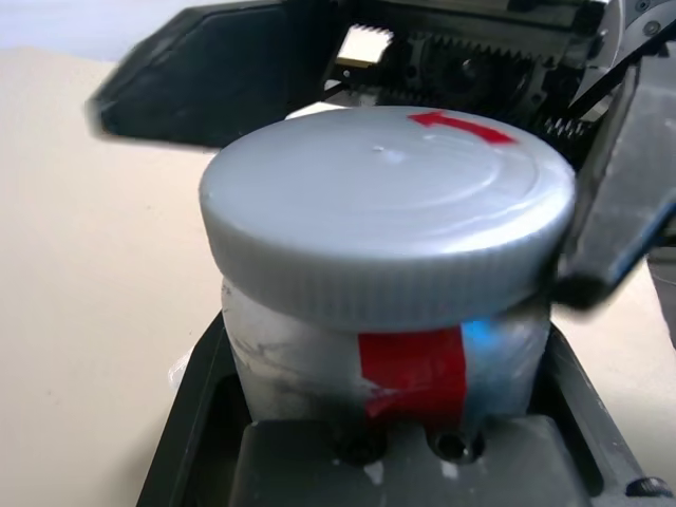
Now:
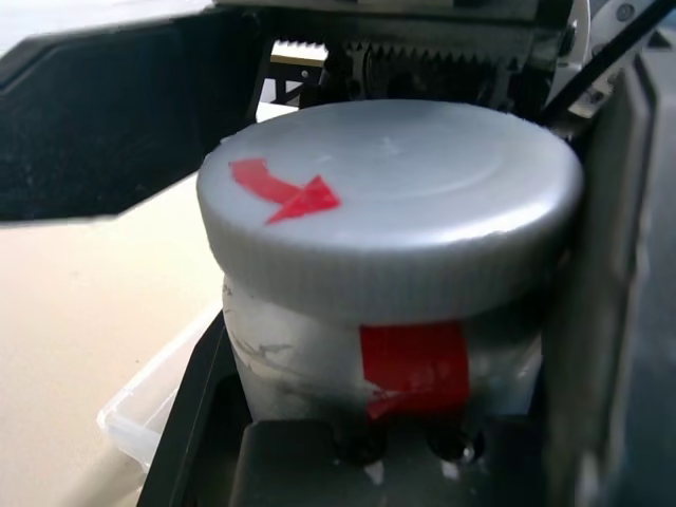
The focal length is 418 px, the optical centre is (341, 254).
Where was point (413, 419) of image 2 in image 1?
on the gripper
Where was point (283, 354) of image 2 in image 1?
moved
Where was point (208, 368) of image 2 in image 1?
on the gripper
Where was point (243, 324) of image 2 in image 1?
on the gripper
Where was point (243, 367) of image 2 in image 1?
on the gripper
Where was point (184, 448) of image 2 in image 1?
on the gripper
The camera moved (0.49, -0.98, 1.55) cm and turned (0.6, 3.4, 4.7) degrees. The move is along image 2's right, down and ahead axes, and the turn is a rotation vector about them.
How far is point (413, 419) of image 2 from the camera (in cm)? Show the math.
Match in image 1: it moves with the camera, so can't triangulate
Depth by eye: about 6.2 cm
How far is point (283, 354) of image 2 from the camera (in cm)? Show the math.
Match in image 1: it moved, so can't triangulate
Depth by eye: about 6.6 cm
